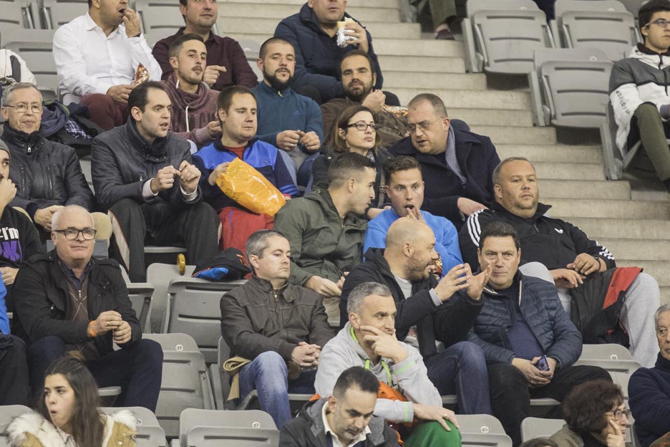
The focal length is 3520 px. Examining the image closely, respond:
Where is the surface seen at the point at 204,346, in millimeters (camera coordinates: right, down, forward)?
(-544, 511, 14664)

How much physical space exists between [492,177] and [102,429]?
5.24 metres

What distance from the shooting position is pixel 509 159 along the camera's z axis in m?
15.7

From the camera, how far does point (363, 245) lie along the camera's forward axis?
49.5 ft

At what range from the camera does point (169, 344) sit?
14.0 meters

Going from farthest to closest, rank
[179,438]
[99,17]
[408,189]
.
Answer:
[99,17], [408,189], [179,438]

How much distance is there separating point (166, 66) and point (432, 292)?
4498 mm

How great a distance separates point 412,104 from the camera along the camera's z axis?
1664 cm

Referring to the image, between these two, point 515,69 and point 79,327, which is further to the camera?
point 515,69

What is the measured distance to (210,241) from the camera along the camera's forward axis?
49.8ft

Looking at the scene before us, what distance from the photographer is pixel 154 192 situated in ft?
49.3

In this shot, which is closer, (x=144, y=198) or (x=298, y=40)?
(x=144, y=198)

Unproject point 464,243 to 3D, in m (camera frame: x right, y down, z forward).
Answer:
(0.58, 0.09, 15.60)

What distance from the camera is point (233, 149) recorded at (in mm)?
16092

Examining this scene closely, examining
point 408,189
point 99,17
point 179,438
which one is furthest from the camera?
point 99,17

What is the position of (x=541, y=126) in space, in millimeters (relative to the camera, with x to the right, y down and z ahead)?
(1124, -528, 19189)

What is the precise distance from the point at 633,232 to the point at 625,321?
2316mm

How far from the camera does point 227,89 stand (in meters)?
16.2

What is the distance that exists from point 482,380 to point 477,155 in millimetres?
3358

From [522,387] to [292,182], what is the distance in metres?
2.80

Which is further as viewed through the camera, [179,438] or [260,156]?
[260,156]

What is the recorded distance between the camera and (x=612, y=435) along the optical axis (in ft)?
41.9

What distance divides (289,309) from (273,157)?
8.12ft
